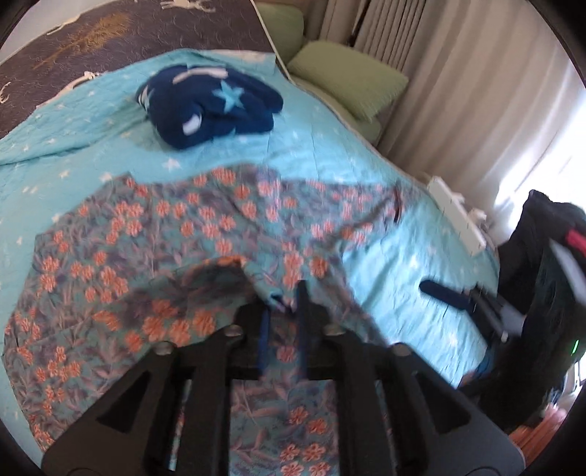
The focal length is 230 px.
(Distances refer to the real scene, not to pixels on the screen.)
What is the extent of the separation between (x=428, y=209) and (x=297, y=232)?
40.0 cm

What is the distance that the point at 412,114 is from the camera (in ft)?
2.813

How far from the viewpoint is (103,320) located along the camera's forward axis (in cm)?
15.4

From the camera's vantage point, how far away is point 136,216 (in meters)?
0.230

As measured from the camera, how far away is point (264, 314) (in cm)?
9.1

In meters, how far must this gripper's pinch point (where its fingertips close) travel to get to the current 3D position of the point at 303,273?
0.099

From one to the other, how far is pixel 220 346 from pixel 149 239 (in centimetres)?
19.9

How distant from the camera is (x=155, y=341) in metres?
0.160

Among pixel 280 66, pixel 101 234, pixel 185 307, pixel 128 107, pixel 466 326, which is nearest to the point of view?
pixel 185 307

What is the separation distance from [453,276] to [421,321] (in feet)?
0.558

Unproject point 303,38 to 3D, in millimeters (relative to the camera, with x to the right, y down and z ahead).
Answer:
(112, -1099, 932)

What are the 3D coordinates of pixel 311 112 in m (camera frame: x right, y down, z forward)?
(0.085, -0.355, 0.605)

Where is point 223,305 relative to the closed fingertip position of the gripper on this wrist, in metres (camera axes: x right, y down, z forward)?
(-0.052, 0.030, 0.053)

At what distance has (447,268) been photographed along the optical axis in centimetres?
33.9

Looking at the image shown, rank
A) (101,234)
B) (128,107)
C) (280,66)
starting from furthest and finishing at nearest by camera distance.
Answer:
(280,66)
(128,107)
(101,234)

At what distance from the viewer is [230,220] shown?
9.74 inches

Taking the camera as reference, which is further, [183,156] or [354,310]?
[183,156]

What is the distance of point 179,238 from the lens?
225 mm

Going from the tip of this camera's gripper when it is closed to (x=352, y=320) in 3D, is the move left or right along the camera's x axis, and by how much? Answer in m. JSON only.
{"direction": "right", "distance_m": 0.068}

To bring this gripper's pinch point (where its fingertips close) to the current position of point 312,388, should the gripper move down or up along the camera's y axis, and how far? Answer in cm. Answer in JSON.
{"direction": "down", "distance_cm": 10.4}

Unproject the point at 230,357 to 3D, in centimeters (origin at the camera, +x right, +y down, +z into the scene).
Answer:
(-1.8, 4.3, 6.6)

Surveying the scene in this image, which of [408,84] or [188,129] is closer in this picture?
[188,129]

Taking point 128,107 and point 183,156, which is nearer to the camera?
point 183,156

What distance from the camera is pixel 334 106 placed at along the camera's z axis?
77.0 cm

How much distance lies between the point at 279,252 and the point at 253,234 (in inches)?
1.35

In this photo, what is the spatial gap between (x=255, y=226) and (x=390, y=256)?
0.646 feet

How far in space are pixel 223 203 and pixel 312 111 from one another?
513mm
